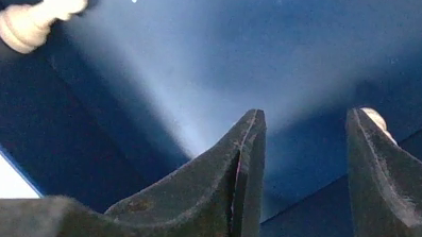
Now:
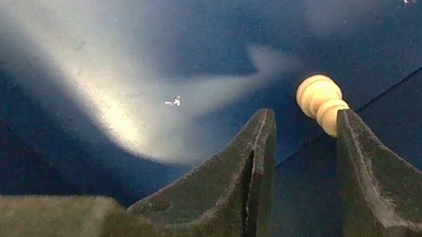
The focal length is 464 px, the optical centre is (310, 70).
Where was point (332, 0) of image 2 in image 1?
[381, 43]
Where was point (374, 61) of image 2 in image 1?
[417, 98]
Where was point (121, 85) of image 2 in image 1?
[199, 106]
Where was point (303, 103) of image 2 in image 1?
hidden
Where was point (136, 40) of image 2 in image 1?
[215, 69]
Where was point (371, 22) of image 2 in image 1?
[415, 64]
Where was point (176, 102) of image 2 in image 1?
hidden
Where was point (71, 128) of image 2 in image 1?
[156, 139]
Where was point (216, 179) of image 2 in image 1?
on the gripper
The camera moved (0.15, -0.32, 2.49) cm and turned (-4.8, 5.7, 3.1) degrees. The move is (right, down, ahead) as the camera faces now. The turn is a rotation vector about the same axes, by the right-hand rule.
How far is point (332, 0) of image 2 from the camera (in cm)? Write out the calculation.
Match in image 1: (381, 43)
Lens distortion: small
Without the rotation = (381, 43) rotated by (4.8, -5.7, -3.1) degrees = (332, 2)
Disparity in y = 2 − 0 = 2 px, too small to triangulate
Depth ≈ 16.6 cm
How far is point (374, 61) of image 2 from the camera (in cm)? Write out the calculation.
Match in image 1: (417, 98)
Lens distortion: small
Without the rotation = (417, 98) rotated by (4.8, -5.7, -3.1) degrees = (370, 54)
Disparity in y = 54 − 61 = -7 px, too small to triangulate
Depth ≈ 18.0 cm
